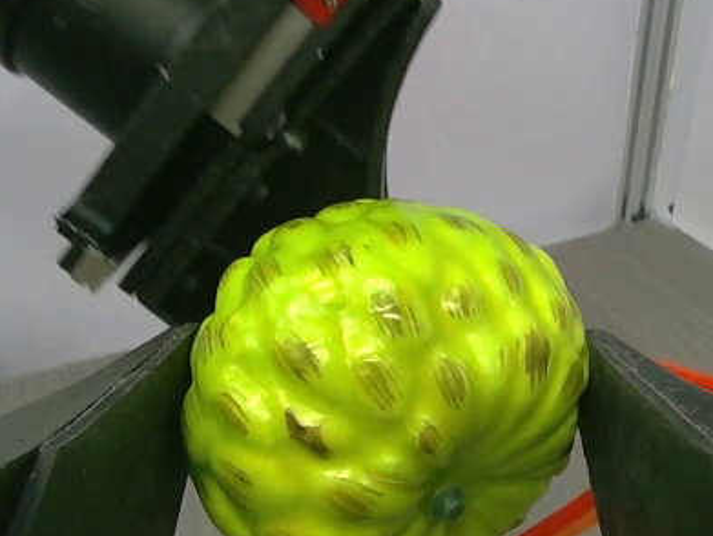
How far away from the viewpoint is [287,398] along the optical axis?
0.112 metres

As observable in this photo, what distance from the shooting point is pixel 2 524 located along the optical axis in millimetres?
77

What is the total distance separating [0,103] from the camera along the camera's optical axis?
57.9 centimetres

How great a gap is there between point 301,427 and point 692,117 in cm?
75.1

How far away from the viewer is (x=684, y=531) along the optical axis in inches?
3.64

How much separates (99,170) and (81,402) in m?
0.065

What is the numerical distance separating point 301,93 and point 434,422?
0.077 m

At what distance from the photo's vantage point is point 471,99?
71.1cm

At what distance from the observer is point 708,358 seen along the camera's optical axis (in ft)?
1.891

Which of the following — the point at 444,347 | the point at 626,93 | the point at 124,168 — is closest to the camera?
the point at 444,347

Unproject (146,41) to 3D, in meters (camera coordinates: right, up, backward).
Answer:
(-0.044, 0.048, -0.152)

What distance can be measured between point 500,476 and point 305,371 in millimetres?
44

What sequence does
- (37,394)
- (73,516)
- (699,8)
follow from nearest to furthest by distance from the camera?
1. (73,516)
2. (37,394)
3. (699,8)

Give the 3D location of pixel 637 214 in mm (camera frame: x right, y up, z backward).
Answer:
(335, 64, -833)

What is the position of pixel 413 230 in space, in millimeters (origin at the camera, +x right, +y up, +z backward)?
(10, 7, -124)

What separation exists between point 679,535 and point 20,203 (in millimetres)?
630

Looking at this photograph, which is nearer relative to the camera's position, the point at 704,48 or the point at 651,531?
the point at 651,531

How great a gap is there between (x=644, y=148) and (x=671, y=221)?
89 millimetres

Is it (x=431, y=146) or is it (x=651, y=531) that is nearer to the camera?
(x=651, y=531)

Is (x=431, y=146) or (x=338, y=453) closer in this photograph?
(x=338, y=453)

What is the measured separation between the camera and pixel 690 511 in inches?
3.58

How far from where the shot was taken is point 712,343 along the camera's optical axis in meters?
0.592

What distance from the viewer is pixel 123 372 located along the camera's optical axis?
118 mm
